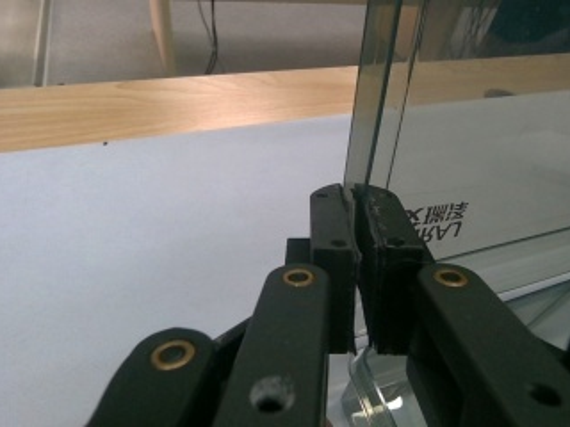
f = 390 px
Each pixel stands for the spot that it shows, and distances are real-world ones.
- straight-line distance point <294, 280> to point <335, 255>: 10 mm
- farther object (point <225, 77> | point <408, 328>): point <225, 77>
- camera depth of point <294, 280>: 74 mm
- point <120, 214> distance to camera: 193 mm
